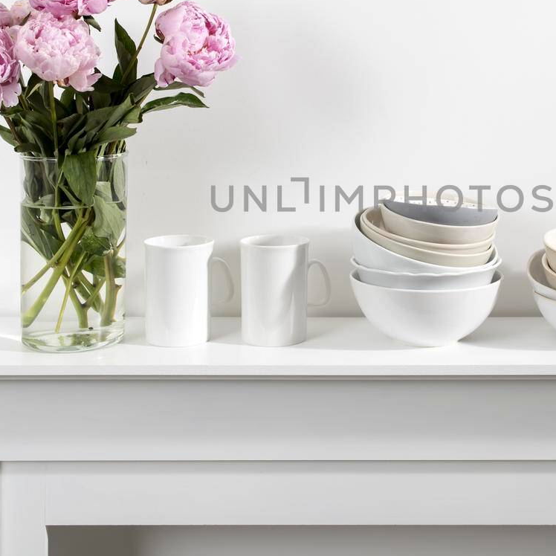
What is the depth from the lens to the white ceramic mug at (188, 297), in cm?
90.6
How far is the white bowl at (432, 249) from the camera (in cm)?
89.2
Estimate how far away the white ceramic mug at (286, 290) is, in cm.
91.0
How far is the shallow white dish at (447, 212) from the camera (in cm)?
92.2
